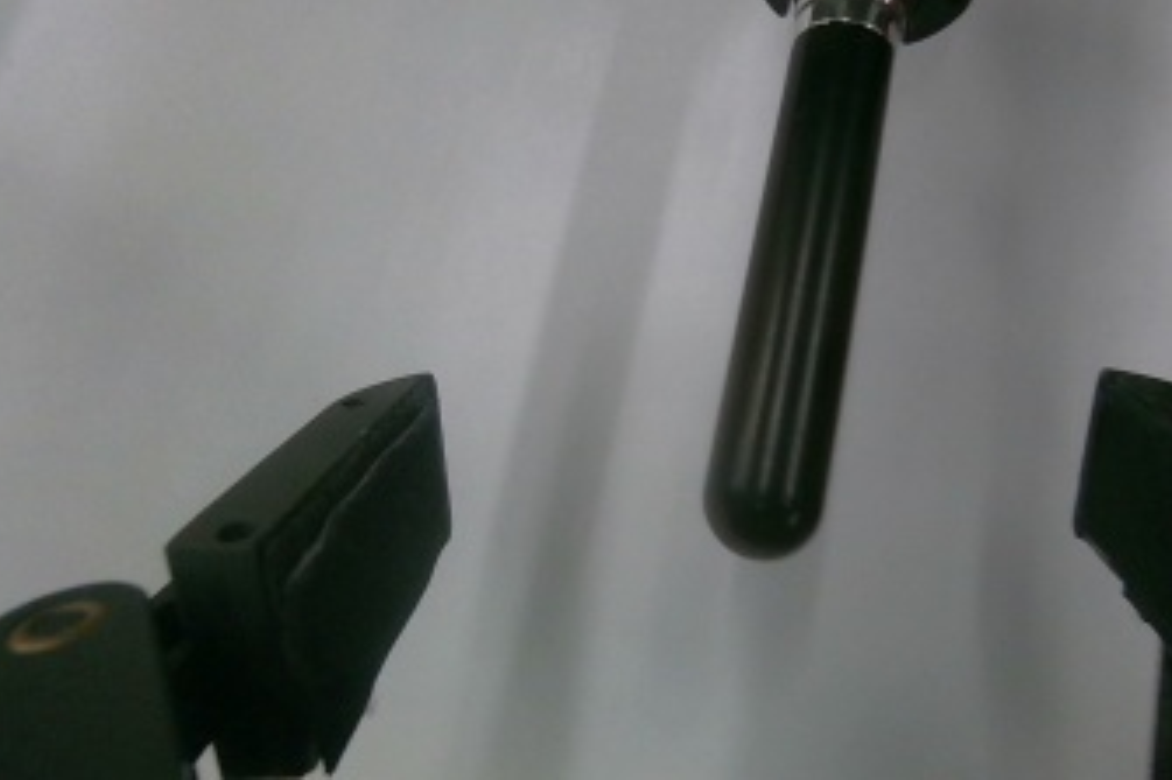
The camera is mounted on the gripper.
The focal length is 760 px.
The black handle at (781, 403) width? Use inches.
0.6
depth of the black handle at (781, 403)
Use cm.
10.0
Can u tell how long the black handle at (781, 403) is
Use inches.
3.2
